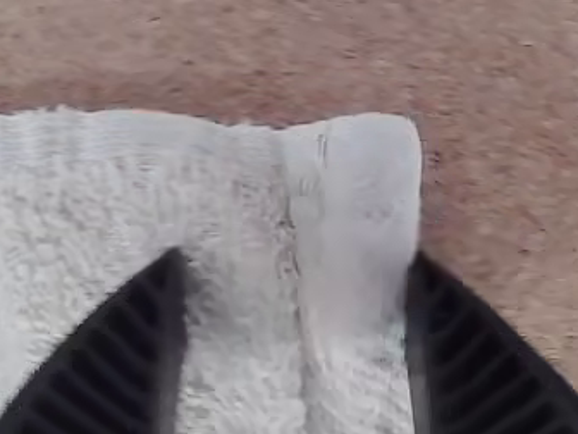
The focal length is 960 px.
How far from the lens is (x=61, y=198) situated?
130 mm

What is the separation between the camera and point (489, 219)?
12.8 centimetres

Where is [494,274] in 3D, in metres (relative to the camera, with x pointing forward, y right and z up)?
(0.127, 0.028, -0.008)

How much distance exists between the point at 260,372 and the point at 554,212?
0.151ft

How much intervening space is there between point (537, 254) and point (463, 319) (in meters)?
0.020

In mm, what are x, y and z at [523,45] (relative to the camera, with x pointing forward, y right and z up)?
(128, 33, 24)

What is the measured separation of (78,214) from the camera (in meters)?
0.130

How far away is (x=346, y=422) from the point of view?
125mm

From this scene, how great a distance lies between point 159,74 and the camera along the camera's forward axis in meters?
0.130

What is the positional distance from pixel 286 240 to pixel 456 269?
0.023 metres

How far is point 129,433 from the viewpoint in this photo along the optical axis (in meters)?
0.106

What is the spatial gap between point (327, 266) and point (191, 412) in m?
0.028

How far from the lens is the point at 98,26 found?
0.427 ft

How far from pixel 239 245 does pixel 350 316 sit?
18 mm

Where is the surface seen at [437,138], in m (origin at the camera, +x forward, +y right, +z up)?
(0.128, 0.020, 0.011)

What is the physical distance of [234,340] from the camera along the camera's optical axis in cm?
12.9

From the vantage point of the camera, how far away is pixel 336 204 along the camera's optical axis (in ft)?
0.414
